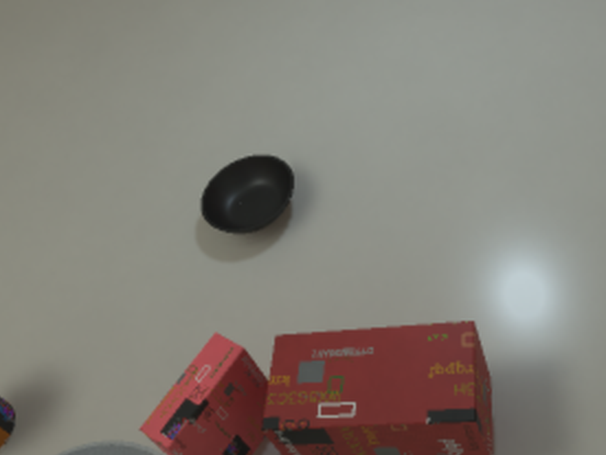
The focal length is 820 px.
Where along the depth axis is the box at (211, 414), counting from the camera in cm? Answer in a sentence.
That's 53.1 centimetres.
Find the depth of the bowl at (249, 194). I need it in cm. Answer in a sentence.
I'd estimate 74.2 centimetres.
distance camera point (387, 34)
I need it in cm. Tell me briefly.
Roughly 82.7 centimetres.
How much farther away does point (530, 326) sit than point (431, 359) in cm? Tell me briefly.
8.1 centimetres farther.
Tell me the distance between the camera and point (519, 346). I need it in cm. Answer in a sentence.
The camera is 57.0 centimetres from point (519, 346).
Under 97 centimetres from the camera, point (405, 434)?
Yep.
